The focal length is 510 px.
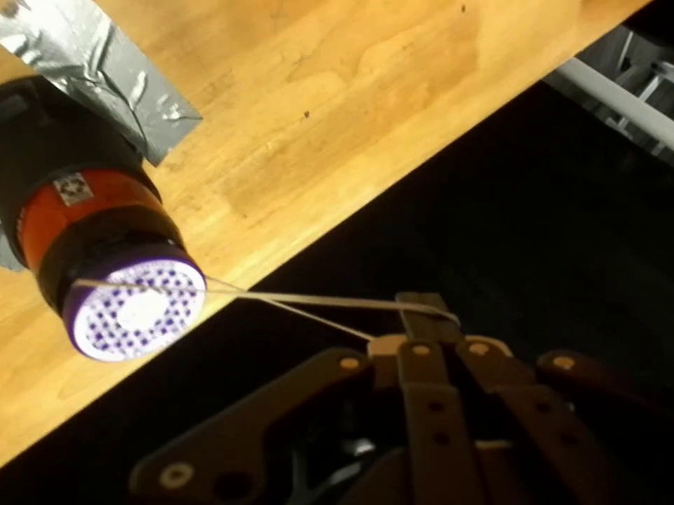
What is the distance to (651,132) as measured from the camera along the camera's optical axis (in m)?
0.736

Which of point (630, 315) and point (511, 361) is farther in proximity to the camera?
point (630, 315)

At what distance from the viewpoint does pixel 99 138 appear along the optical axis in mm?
274

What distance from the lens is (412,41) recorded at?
15.90 inches

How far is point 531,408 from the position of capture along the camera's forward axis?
0.097m

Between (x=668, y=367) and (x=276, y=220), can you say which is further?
(x=668, y=367)

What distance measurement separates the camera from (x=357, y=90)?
40.6 cm

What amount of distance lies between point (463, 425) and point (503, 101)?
0.496 meters

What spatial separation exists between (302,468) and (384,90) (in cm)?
36.2

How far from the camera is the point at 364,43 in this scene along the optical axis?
37.9cm

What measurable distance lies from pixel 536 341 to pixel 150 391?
20.10 inches

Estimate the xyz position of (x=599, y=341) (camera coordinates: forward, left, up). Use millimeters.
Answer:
(664, -335, -115)

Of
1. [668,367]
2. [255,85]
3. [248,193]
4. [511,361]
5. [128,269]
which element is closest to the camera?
[511,361]

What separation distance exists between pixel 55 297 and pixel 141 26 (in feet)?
0.516

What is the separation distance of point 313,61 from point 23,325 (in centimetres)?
28.5

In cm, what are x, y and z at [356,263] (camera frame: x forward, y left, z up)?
(77.2, -2.9, -1.6)

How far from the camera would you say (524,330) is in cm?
69.1

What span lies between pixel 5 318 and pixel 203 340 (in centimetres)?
35.0

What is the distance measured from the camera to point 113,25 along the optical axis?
0.274 meters

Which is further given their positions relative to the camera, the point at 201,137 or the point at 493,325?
the point at 493,325

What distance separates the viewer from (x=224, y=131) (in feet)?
1.180

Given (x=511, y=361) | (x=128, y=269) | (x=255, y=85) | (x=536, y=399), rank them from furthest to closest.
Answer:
(x=255, y=85), (x=128, y=269), (x=511, y=361), (x=536, y=399)

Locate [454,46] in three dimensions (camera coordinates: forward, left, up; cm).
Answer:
(43.4, -9.8, 17.2)
